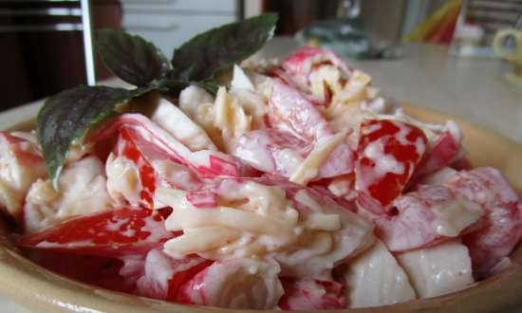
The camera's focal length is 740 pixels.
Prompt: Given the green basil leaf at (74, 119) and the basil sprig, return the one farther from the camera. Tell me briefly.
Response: The basil sprig, I'd say.

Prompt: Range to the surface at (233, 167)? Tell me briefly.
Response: Roughly 21.6 cm.

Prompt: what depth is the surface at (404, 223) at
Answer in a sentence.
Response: The depth is 21.2 cm.

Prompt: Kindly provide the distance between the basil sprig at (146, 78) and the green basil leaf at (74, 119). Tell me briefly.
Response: ~4.9 cm

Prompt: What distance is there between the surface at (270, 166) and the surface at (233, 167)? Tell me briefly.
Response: Approximately 1.3 cm.

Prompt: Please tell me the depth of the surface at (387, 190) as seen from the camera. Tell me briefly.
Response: 22.3 cm from the camera.

